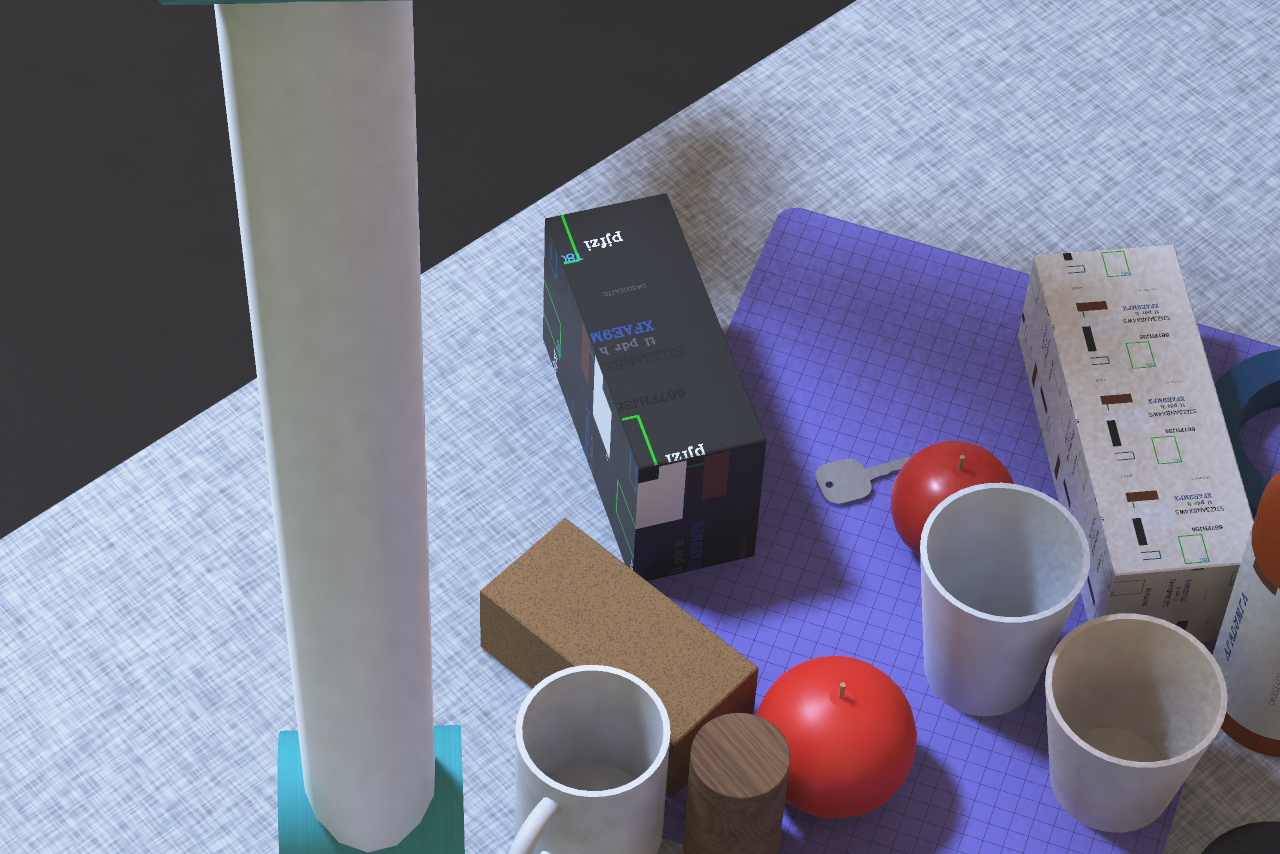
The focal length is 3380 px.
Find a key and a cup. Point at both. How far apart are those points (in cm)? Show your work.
Key: at (851, 480), depth: about 170.3 cm
Cup: at (1130, 715), depth: about 161.1 cm
Offset across the image: about 16.9 cm
Depth offset = 170.3 - 161.1 = 9.2 cm
Distance = sqrt(offset across the image^2 + depth offset^2) = sqrt(16.9^2 + 9.2^2) = 19.2 cm
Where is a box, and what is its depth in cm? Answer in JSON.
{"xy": [613, 627], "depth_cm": 159.0}
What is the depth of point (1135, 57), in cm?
189.3
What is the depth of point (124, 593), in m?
1.654
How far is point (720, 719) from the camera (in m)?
1.523
